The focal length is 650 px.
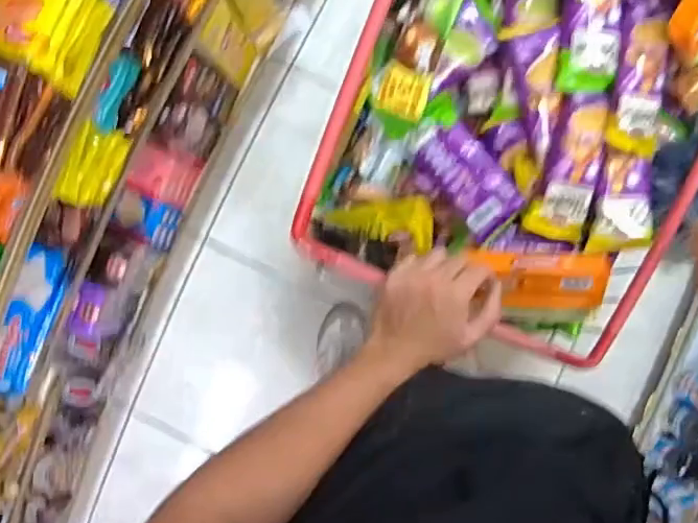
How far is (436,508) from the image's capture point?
39.6cm

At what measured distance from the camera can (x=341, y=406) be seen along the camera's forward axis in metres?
0.49

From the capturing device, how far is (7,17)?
0.45m

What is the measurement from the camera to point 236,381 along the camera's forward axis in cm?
128.7

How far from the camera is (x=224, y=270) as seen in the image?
1.27 meters

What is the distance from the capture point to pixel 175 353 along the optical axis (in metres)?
1.26

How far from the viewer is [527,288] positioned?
592 mm
